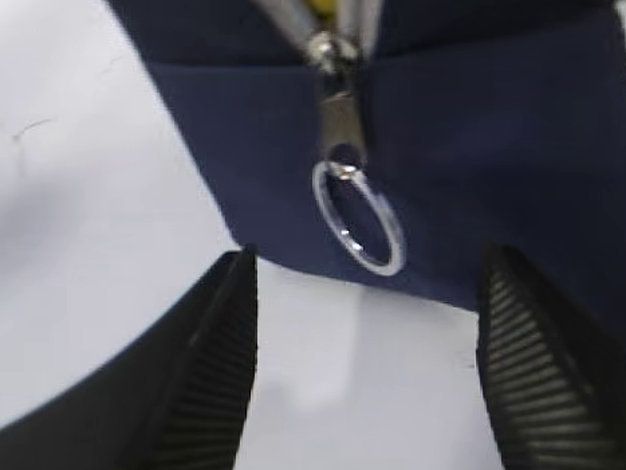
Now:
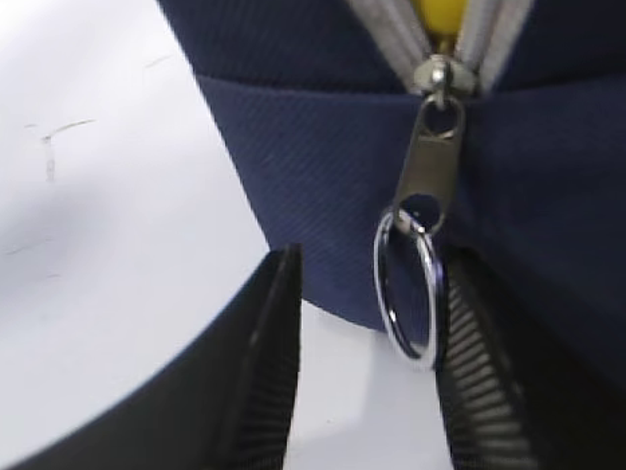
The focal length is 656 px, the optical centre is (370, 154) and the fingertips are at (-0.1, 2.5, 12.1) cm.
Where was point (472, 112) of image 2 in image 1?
[361, 76]
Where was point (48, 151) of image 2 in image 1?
[18, 147]
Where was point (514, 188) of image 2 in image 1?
[413, 133]
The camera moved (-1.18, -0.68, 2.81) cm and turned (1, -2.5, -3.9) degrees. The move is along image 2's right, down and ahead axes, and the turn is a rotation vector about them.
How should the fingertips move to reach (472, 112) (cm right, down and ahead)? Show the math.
Same point in image 1: (361, 76)
Lens distortion: small
Corrected for the turn = (361, 76) rotated by (-1, 2.5, 3.9) degrees = (395, 88)
Disparity in x = 395 - 472 = -77 px
Pixels from centre = 395 - 370 = 25 px
Depth = (focal length · move right - pixels from centre · move ahead) / disparity = (656 · (-1.18) - 25 · 2.81) / (-77) = (-774.08 - 70.25) / (-77) = -844.33 / (-77) = 11.0 cm
Right of the camera = (x - centre x) · depth / focal length = (472 - 370) · 11.0 / 656 = 1.7 cm
Down from the camera = (y - centre y) · depth / focal length = (112 - 154) · 11.0 / 656 = -0.7 cm
From the fingertips = (right, down, depth) - fingertips = (1.7, -0.7, 11.0) - (-0.1, 2.5, 12.1) = (1.8, -3.2, -1.1) cm
Would closing now pinch that exact spot? no
